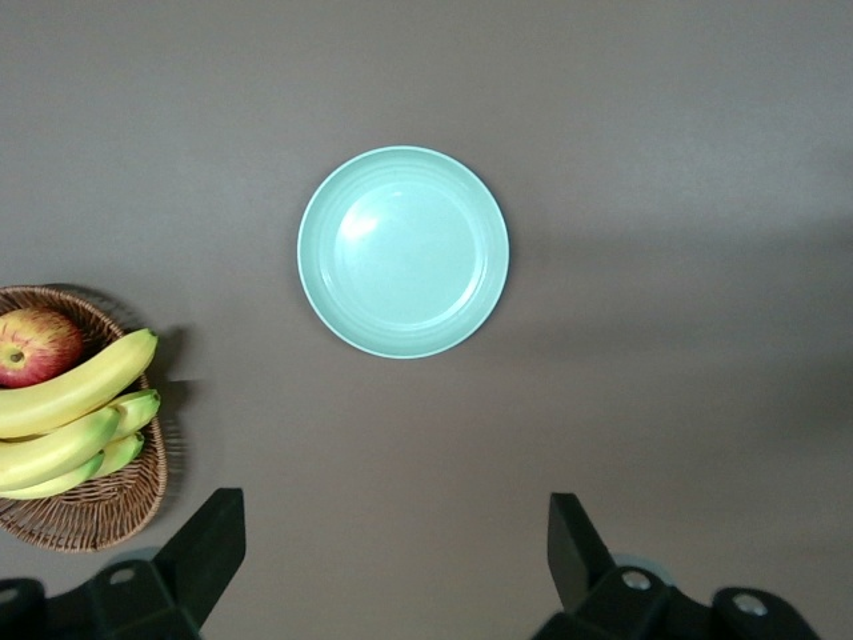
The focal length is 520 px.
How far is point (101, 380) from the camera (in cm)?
45.4
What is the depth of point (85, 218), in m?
0.496
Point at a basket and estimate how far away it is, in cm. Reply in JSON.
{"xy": [108, 510], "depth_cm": 54.5}
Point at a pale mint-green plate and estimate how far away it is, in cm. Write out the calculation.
Position in the image: (404, 259)
Edges: (297, 252), (508, 252)
Size in the image = 508 - 297 = 211 px
True size ~ 19.9 cm
Distance from the camera = focal length * true size / size in the image = 520 * 19.9 / 211 = 49.0 cm
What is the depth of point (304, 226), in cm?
47.9
